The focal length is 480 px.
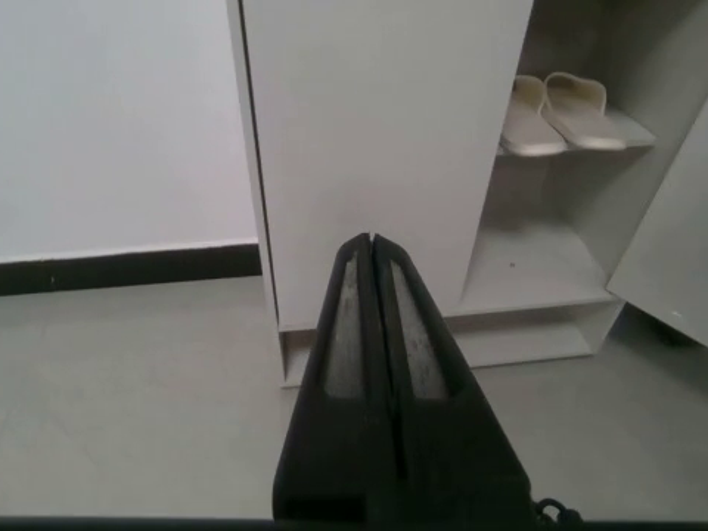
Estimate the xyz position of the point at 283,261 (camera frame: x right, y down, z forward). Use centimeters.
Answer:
(-7.9, -0.4, 54.4)

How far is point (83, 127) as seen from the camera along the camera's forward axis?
2.262ft

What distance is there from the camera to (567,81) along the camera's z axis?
64.8 centimetres

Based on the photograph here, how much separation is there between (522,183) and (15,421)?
0.895 meters

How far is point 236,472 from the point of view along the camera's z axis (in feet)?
2.109

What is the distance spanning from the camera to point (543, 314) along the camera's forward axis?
0.834 m

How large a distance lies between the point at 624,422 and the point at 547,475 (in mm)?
159

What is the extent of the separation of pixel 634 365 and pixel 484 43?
62.1 cm

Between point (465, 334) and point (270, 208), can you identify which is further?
point (465, 334)

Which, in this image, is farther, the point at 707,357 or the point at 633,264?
the point at 707,357

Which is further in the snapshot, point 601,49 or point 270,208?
point 601,49

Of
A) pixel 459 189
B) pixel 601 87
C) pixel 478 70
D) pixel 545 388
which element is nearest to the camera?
pixel 478 70

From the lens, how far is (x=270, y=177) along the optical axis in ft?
1.541

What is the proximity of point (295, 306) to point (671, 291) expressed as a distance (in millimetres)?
480

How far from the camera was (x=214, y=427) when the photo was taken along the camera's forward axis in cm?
68.6

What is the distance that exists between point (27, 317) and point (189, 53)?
0.538 metres

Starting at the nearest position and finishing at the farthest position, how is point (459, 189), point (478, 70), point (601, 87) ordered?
point (478, 70), point (459, 189), point (601, 87)

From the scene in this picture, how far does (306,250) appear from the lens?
53.9cm

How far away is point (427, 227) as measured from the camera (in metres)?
0.556

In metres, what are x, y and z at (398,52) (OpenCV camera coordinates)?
(0.038, -0.182, 0.419)

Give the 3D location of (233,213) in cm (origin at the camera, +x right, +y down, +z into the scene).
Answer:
(-20.6, -9.0, 82.2)

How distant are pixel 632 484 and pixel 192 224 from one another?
76.5 cm

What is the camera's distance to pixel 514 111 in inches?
24.50
